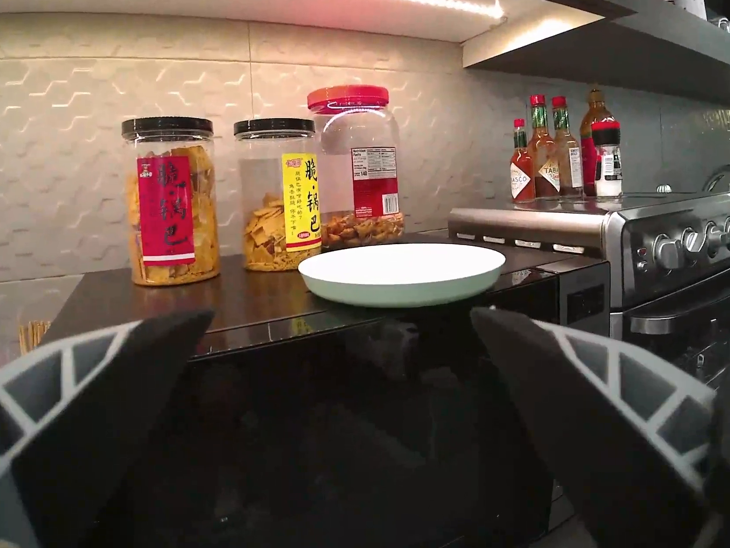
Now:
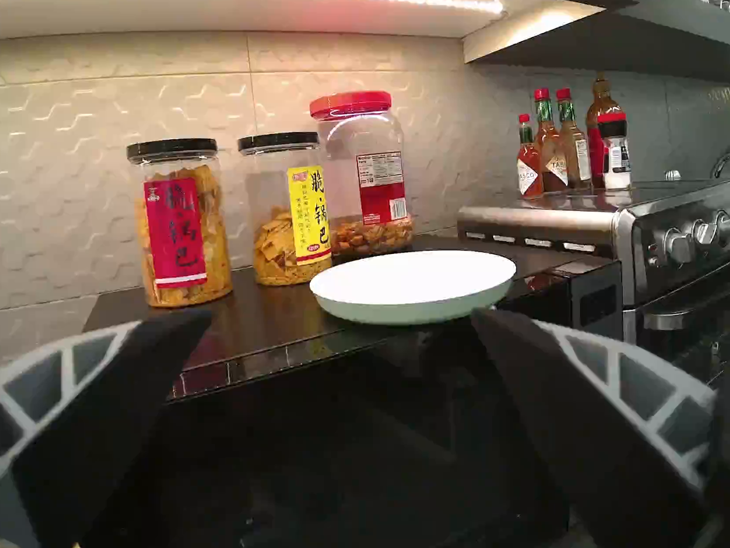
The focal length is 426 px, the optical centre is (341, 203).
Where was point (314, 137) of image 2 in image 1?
[310, 126]
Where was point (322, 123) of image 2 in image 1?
[318, 115]
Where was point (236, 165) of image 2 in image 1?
[230, 152]
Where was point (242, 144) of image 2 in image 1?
[238, 128]
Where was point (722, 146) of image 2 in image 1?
[714, 165]
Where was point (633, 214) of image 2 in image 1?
[623, 217]
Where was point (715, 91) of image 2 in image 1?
[710, 112]
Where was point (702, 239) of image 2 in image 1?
[691, 247]
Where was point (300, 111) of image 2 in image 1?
[297, 103]
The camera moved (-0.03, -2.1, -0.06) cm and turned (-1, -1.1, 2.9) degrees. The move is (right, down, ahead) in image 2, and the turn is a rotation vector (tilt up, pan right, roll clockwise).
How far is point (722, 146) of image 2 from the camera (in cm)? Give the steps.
Match in image 1: (714, 165)
Lens distortion: too large to triangulate
Depth ≈ 132.4 cm
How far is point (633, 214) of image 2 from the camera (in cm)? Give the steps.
Match in image 1: (623, 217)
Lens distortion: too large to triangulate
Depth ≈ 45.4 cm
